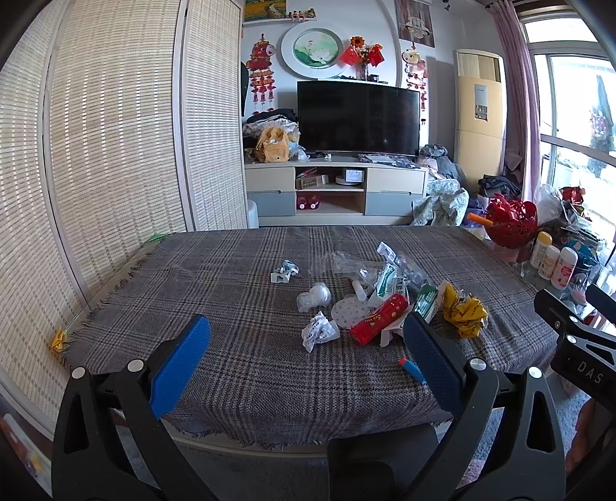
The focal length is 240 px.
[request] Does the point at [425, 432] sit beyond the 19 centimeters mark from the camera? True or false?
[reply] True.
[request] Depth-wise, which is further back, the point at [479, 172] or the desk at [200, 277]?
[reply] point at [479, 172]
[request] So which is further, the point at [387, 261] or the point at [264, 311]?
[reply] point at [387, 261]
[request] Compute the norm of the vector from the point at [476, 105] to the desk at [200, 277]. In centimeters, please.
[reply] 223.0
